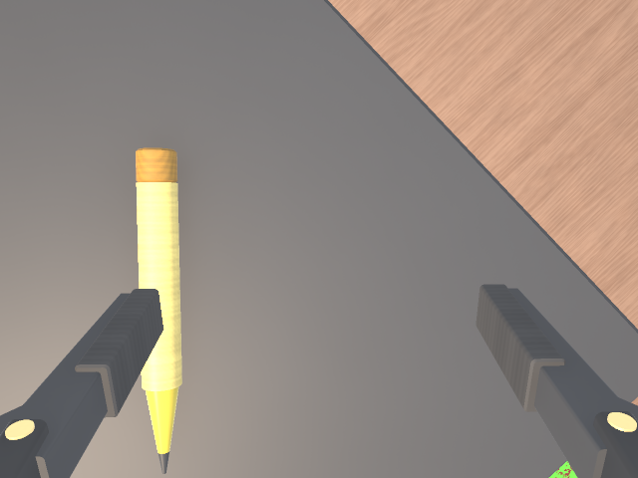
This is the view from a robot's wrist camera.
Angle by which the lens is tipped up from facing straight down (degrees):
3
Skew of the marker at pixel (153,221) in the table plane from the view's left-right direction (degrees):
89
